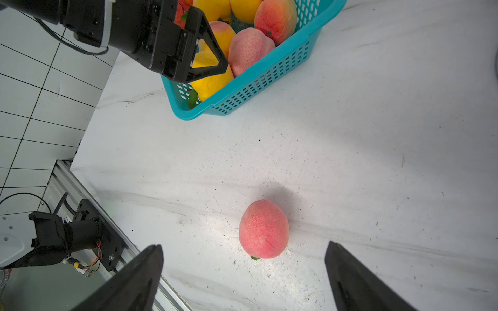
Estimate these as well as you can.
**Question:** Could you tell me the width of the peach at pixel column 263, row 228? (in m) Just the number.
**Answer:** 0.068

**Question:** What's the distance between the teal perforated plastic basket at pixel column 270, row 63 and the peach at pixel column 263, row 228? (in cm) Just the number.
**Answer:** 19.6

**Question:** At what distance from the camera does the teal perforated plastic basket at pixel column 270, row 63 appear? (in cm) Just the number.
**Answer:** 21.6

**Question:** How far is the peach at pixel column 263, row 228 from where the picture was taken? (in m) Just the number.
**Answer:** 0.226

